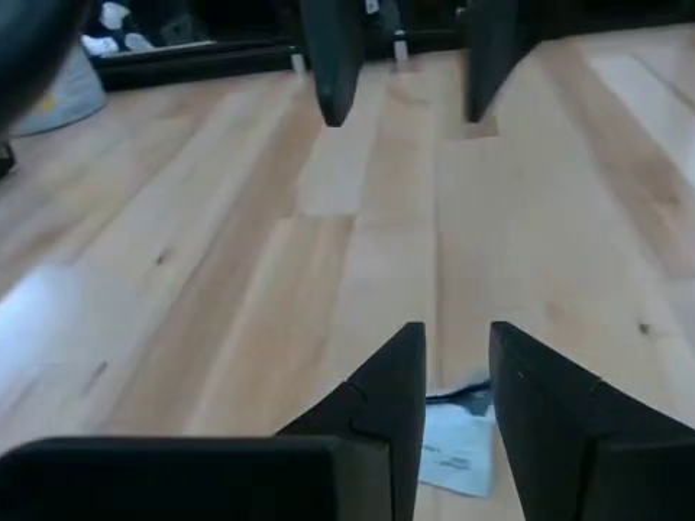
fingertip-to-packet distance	0.05m
